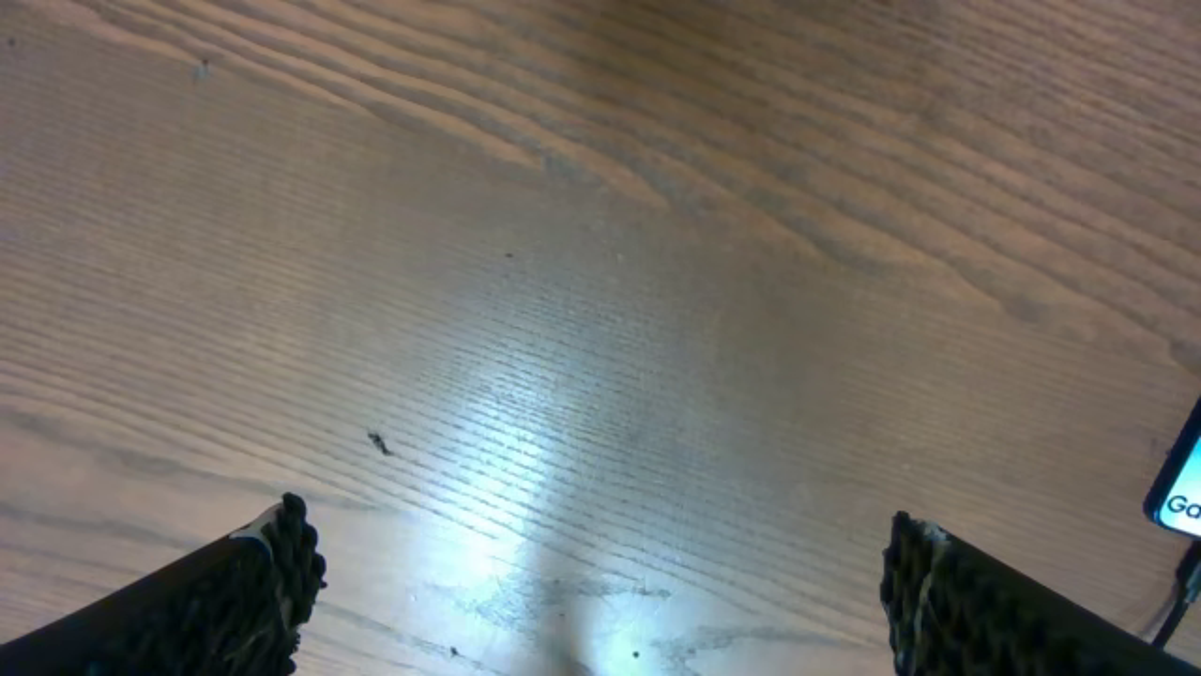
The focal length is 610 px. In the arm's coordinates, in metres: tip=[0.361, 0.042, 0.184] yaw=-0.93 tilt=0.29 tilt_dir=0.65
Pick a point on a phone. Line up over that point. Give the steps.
Phone: at (1173, 498)
Going straight down, the gripper lands at: (604, 343)
Error right in the picture ≈ 0.273 m
Error up in the picture ≈ -0.071 m
Picture right, in the arm's axes = (cos(yaw), sin(yaw)) = (cos(-0.93), sin(-0.93)) = (0.598, -0.802)
Picture up, in the arm's axes = (-sin(yaw), cos(yaw)) = (0.802, 0.598)
Move = error right × picture right + error up × picture up = 0.273 × (0.598, -0.802) + (-0.071) × (0.802, 0.598) = (0.106, -0.261) m
Target = tip + move = (0.361, 0.042) + (0.106, -0.261) = (0.467, -0.219) m
Length of the move = √(0.106² + (-0.261)²) = 0.282 m
Lined up already (within 0.02 m)? 0.282 ≥ 0.02, so no
